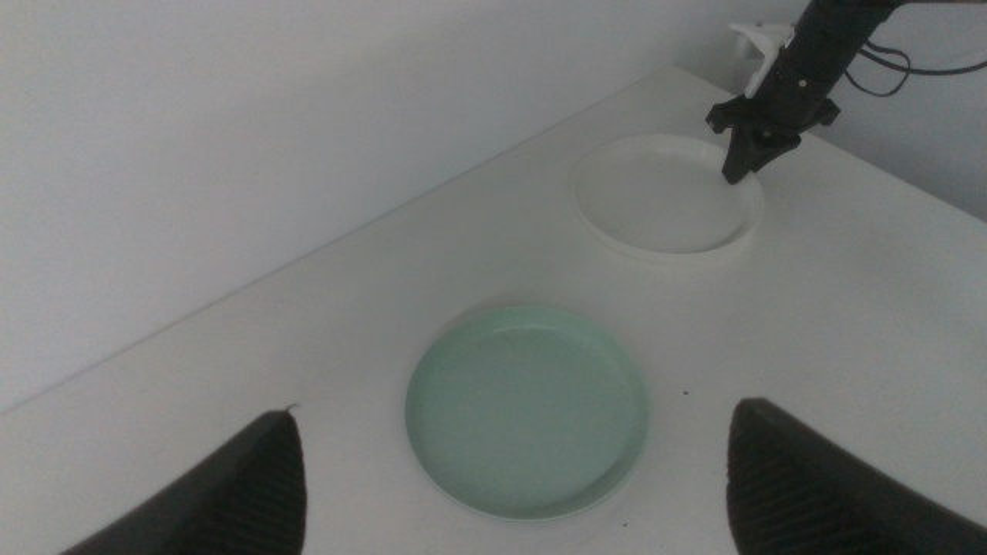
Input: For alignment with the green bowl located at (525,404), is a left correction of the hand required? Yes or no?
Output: No.
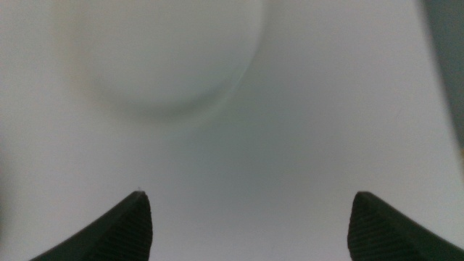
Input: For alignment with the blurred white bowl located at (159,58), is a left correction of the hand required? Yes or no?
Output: Yes.
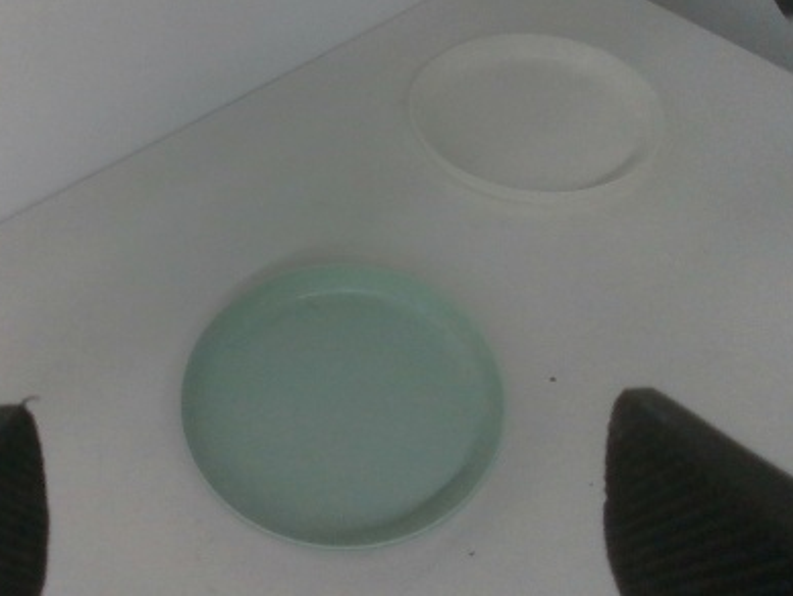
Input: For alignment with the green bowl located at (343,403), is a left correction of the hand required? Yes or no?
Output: No.
